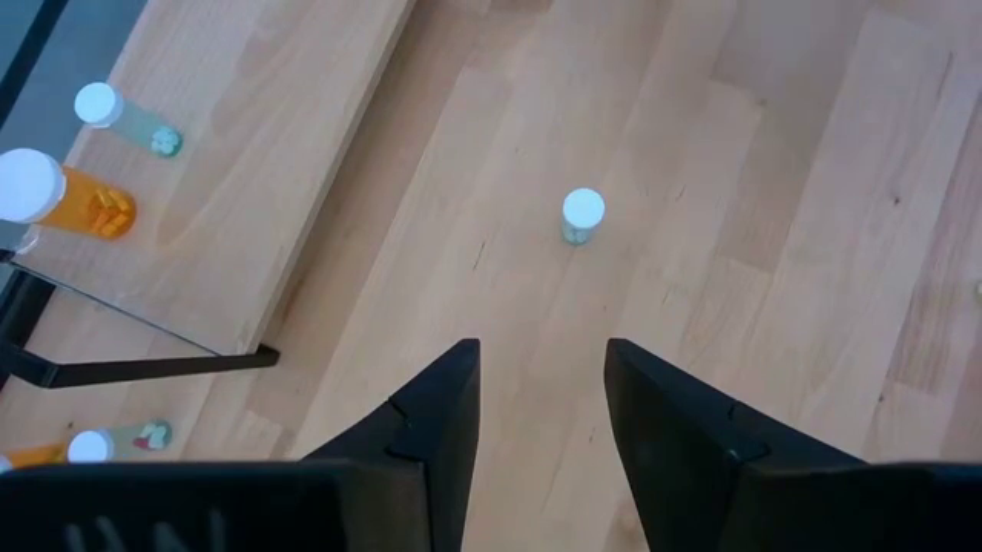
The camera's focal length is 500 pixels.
**Question:** Which direction should the white round cap located at (585, 206) be nudged, left or right, to bring it sideways toward the small pale bluish-green bottle located at (103, 109) in the picture?
**Answer:** left

**Question:** If the small pale bluish-green bottle located at (103, 109) were slid left in the camera's view with the gripper held still, would the two get closer?
**Answer:** no

